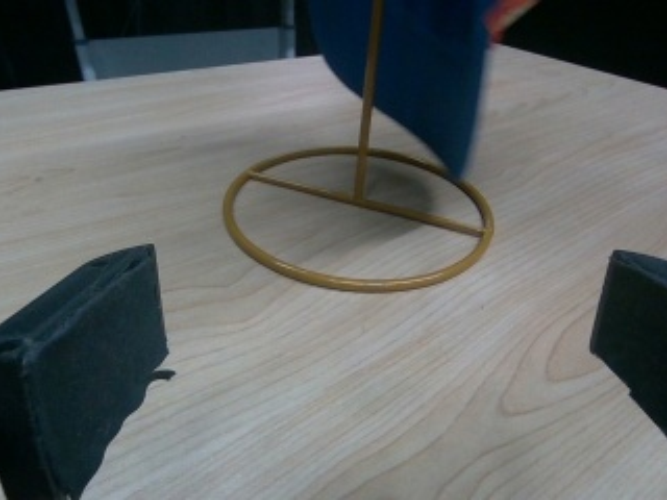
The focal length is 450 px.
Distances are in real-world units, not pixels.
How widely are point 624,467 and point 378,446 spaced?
0.269 ft

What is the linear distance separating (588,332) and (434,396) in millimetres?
82

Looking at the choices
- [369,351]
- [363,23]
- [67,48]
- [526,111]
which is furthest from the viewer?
[67,48]

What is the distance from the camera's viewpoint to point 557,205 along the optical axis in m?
0.293

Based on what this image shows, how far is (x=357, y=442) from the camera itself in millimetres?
152

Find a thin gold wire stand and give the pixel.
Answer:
[359,219]

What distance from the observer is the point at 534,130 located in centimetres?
40.6

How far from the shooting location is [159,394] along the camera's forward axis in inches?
6.43

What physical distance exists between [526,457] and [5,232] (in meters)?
0.267

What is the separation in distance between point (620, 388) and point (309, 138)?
0.884 feet

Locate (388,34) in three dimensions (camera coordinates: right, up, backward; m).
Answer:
(0.030, 0.116, -0.243)

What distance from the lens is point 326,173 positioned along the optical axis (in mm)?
312

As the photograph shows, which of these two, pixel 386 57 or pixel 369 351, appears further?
pixel 386 57

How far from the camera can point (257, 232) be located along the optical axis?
25.1 centimetres

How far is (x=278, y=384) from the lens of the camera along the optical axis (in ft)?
0.557

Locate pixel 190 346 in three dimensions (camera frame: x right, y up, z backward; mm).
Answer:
(-58, -39, -183)

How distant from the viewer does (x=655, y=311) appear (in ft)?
0.238

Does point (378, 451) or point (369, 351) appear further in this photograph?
point (369, 351)
